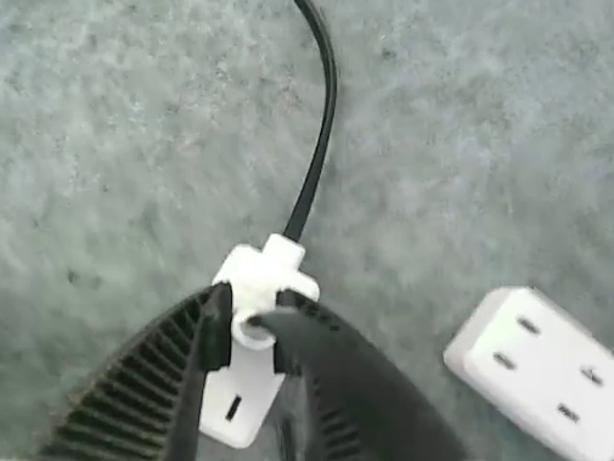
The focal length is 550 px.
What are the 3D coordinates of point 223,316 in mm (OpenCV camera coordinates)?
(-18, 19, 118)

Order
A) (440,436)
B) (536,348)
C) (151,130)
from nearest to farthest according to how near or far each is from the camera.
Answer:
1. (440,436)
2. (536,348)
3. (151,130)

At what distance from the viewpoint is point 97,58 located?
176mm

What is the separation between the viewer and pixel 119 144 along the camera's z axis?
0.563 feet

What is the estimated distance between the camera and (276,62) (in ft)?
0.594

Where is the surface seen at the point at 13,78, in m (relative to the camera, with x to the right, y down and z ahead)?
(-0.094, -0.049, 0.172)

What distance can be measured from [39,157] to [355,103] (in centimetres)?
10.2

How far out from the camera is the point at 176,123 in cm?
17.4

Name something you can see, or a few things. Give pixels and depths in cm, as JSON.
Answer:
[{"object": "slit", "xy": [230, 410], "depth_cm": 13.7}, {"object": "white two-prong plug", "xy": [258, 282], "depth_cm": 13.9}, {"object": "white outlet socket", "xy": [555, 378], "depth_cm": 15.1}]

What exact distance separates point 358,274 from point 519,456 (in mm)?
71

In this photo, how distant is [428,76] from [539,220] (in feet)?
0.196

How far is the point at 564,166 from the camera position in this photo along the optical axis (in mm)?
184

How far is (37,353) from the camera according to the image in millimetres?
159

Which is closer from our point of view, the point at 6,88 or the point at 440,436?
the point at 440,436

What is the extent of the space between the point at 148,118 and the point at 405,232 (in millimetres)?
90

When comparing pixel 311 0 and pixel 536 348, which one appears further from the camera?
pixel 311 0

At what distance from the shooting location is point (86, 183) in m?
0.169

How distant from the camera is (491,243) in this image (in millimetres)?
177
